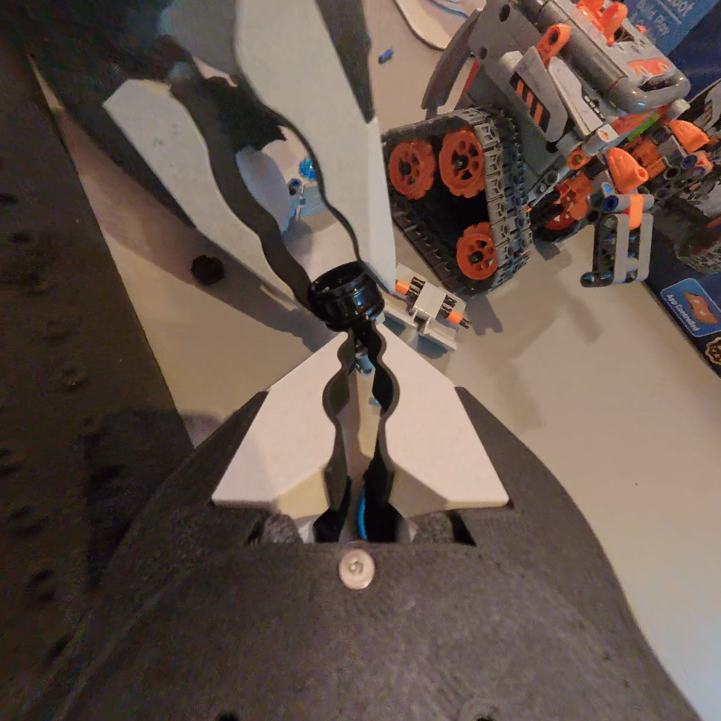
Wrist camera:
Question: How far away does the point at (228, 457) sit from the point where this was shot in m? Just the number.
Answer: 0.072

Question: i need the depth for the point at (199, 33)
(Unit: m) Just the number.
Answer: 0.095

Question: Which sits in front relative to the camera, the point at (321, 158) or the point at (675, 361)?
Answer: point at (321, 158)

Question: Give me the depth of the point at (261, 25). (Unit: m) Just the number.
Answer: 0.078

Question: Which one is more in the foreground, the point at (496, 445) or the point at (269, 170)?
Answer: point at (496, 445)

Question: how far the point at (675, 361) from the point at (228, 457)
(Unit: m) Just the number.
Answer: 0.367

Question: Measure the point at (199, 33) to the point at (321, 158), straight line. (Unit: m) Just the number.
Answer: 0.054

